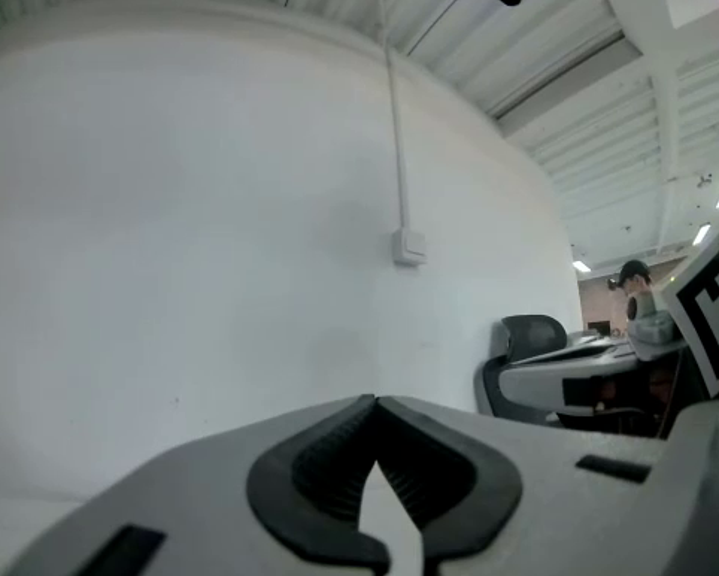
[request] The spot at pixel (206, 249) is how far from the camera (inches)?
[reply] 16.5 inches.
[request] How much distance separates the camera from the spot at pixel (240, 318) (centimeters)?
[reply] 42.7 centimeters from the camera.
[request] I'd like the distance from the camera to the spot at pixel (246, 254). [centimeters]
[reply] 45.5 centimeters from the camera.
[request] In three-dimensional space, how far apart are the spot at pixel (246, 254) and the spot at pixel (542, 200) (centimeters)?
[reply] They're about 208.0 centimeters apart.
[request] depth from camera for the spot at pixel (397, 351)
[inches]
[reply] It's 22.3 inches away.
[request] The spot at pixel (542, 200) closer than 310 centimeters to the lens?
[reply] yes
